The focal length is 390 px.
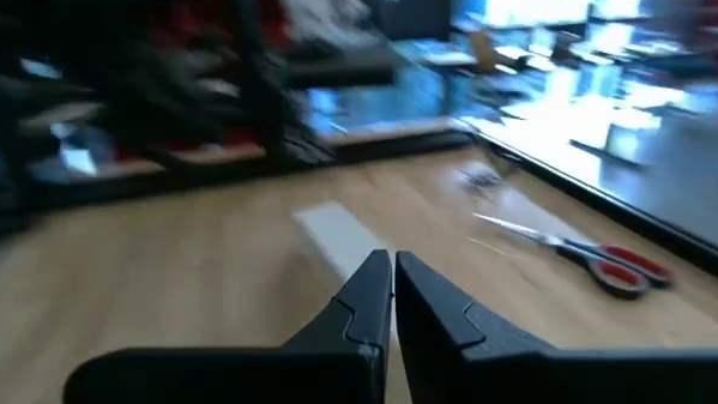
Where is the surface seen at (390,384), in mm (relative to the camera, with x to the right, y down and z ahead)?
(22, 128, 272)

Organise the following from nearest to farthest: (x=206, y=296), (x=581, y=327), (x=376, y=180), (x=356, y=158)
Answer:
(x=581, y=327) → (x=206, y=296) → (x=376, y=180) → (x=356, y=158)

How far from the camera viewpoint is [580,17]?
2.963 meters

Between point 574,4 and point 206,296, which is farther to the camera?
point 574,4

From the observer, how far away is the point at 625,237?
0.419 m

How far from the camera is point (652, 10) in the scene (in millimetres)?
2852

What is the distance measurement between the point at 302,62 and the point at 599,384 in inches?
38.25

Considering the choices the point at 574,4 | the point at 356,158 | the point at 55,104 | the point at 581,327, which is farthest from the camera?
the point at 574,4

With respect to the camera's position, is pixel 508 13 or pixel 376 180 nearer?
pixel 376 180

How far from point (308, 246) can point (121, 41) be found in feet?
0.817

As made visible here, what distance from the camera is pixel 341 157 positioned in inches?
25.18

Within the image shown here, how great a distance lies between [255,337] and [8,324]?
0.728 feet

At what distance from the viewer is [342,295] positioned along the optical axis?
74 mm

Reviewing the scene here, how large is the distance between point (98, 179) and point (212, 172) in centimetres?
16.9

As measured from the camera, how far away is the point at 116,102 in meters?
0.279

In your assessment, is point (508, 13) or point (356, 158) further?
point (508, 13)

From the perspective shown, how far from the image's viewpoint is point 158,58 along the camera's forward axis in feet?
0.961

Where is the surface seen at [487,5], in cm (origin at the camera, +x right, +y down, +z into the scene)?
(98.9, -151.6, 299.1)

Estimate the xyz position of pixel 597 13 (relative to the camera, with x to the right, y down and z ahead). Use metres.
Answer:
(1.811, -1.429, 2.936)

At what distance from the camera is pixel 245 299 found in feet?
1.164

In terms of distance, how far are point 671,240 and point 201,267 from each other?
0.482 metres

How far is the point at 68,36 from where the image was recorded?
257mm

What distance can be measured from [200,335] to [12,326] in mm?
170
